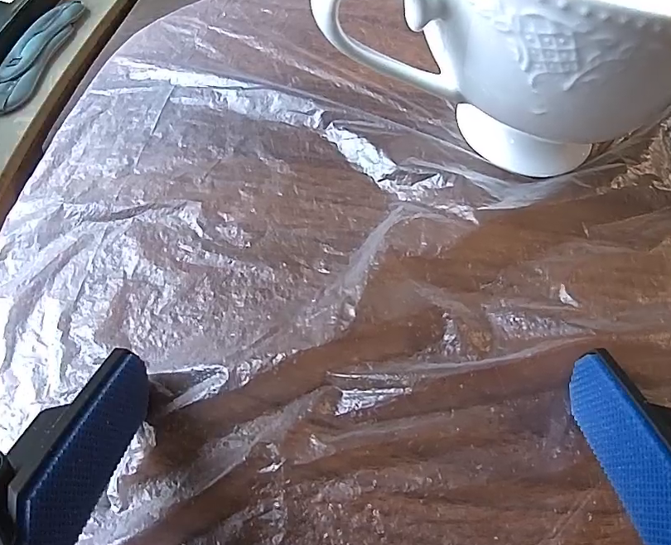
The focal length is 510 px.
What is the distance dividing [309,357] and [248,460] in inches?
0.98

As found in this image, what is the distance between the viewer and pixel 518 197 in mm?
123

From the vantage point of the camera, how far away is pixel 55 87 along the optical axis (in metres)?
0.84

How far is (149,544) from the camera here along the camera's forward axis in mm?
85

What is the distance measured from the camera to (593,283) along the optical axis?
111mm

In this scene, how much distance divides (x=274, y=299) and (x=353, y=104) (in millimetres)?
65

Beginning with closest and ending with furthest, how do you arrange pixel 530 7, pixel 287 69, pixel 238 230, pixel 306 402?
pixel 530 7
pixel 306 402
pixel 238 230
pixel 287 69

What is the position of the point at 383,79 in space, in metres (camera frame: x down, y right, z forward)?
(-0.059, 0.014, 0.146)

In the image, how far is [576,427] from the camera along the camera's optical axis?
9.5cm

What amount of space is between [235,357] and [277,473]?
0.03 metres

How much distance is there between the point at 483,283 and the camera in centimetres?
11.2

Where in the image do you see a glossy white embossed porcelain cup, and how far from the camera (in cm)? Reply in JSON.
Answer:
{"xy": [553, 28], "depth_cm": 7.8}

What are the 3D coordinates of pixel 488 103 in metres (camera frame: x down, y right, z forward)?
(-0.039, 0.036, 0.109)

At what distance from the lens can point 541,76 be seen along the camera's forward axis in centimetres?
9.0

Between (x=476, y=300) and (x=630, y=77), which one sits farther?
(x=476, y=300)

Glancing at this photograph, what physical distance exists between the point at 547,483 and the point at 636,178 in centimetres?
9.1

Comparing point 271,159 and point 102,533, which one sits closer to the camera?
point 102,533

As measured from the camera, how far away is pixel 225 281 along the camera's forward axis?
0.372 ft
